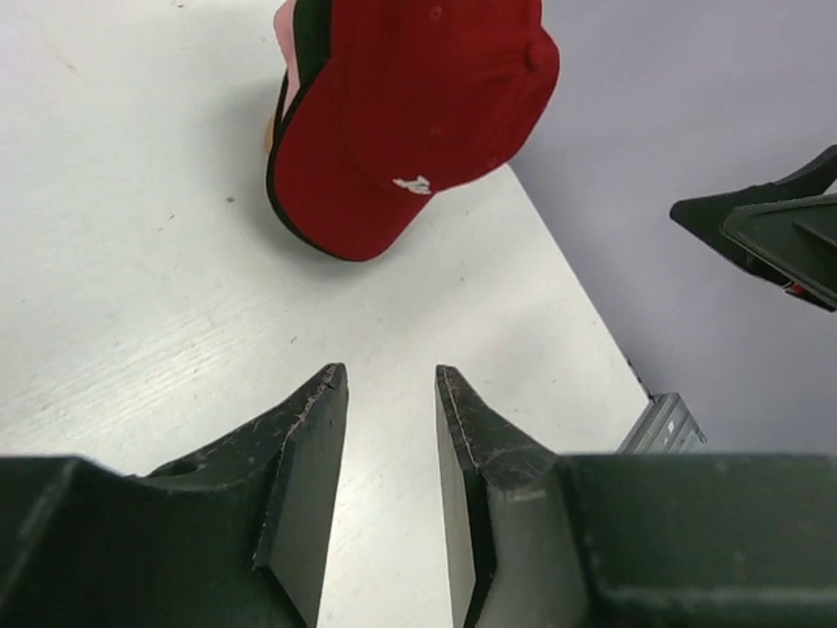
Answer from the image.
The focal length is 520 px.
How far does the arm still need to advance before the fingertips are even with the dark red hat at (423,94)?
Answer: 0.239 m
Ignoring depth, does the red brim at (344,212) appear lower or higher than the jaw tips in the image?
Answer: higher
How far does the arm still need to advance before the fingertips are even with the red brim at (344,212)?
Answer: 0.255 m
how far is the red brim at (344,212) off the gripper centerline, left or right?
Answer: left by 0.049 m
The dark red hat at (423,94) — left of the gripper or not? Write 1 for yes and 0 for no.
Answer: 0
